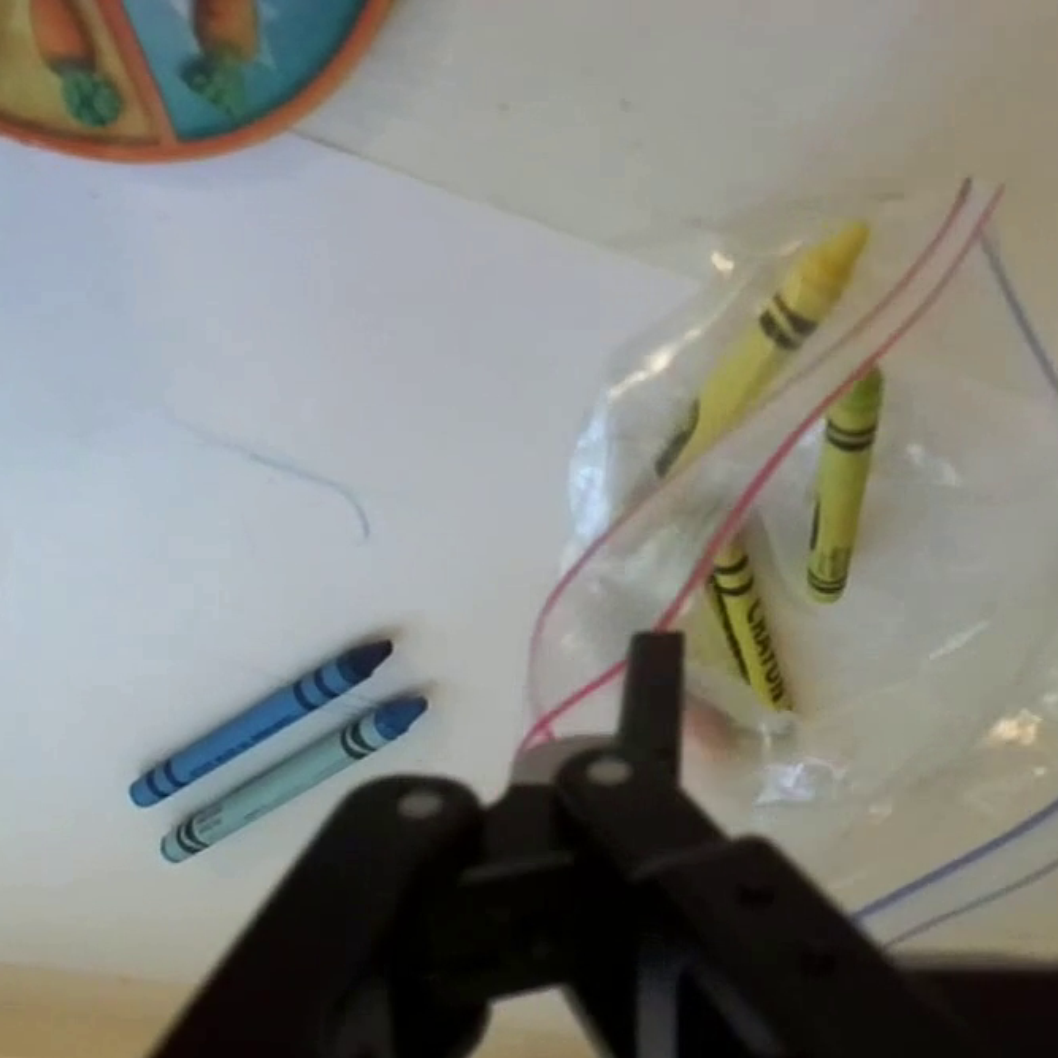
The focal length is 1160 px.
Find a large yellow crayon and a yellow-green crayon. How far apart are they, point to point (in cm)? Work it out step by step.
Large yellow crayon: at (762, 351), depth ~ 21.3 cm
Yellow-green crayon: at (843, 484), depth ~ 22.6 cm
Offset across the image ~ 2.9 cm
Depth offset = 22.6 - 21.3 = 1.3 cm
Distance = sqrt(offset across the image**2 + depth offset**2) = sqrt(2.9**2 + 1.3**2) = 3.2 cm
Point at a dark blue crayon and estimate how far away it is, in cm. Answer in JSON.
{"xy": [265, 720], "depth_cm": 26.7}
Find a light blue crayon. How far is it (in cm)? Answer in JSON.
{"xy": [297, 778], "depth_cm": 28.4}
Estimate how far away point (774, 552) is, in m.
0.247
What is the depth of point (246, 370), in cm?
21.0
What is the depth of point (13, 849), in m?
0.305
